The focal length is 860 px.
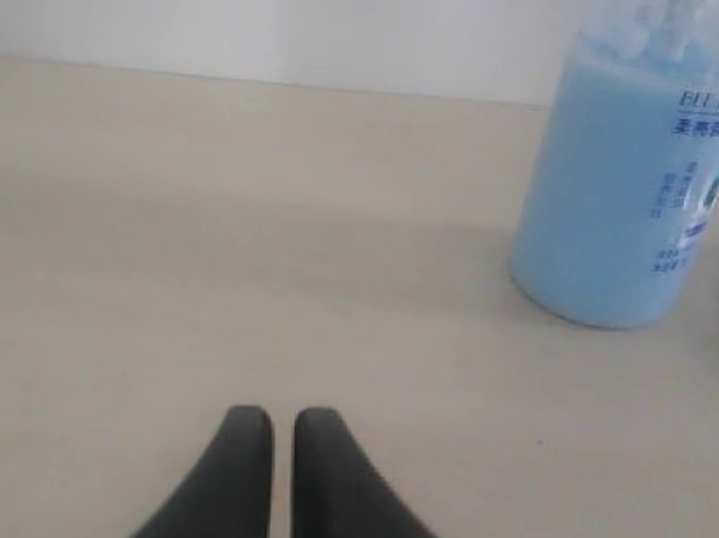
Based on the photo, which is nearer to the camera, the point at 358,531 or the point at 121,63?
the point at 358,531

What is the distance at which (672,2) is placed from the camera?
1.172 feet

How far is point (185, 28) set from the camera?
61.7 cm

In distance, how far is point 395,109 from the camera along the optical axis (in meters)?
0.641

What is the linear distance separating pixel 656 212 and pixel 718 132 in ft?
0.140

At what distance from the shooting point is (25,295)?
414mm

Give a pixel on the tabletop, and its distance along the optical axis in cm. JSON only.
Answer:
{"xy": [2, 239], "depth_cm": 44.9}

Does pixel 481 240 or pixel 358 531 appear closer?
pixel 358 531

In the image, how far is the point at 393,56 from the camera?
25.20 inches

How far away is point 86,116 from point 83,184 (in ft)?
0.302

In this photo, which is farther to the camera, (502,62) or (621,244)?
(502,62)

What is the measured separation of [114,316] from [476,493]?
0.188 meters

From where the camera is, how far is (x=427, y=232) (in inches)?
19.75

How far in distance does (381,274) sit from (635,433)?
14.8cm

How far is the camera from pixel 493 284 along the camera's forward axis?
464 mm

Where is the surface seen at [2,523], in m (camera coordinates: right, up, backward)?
(-0.129, -0.092, -0.305)

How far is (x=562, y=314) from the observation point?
445 mm

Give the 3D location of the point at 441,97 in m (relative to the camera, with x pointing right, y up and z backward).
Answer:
(0.062, 0.131, -0.664)
